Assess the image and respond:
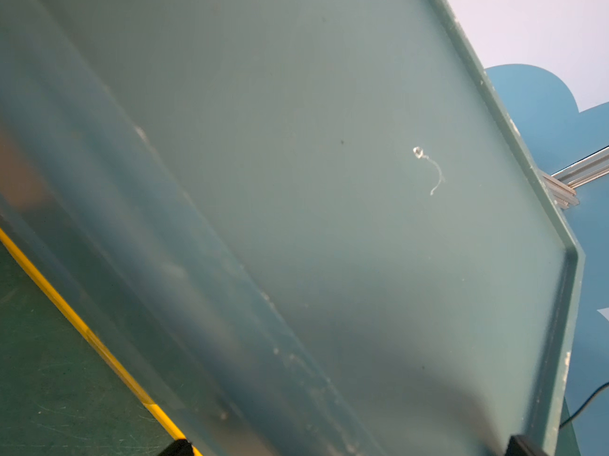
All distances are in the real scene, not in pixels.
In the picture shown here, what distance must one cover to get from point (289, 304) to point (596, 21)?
23.51 inches

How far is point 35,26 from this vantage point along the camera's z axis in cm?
5.9

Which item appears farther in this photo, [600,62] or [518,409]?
[600,62]

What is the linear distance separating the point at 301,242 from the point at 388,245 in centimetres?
3.0

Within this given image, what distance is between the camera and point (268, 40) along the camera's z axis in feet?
0.274

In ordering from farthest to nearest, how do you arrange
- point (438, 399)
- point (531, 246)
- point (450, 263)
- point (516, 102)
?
point (516, 102) > point (531, 246) > point (450, 263) > point (438, 399)

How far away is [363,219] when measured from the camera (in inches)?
3.38

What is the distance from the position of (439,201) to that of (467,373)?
5.5cm

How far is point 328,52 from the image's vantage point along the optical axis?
95 mm

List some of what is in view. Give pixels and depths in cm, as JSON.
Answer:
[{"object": "teal drawer cabinet", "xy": [296, 202], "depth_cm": 7.6}]

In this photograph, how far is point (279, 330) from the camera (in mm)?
64

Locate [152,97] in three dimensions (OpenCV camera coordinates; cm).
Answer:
(-2.8, -2.3, 6.6)

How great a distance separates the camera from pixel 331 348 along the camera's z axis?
2.88 inches

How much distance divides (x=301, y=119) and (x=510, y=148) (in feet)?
0.418

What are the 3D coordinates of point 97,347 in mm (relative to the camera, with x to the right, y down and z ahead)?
(-134, 75, 230)

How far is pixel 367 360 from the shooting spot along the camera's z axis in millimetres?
77

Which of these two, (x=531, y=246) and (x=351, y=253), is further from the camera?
(x=531, y=246)

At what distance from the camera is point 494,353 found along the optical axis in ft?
0.335
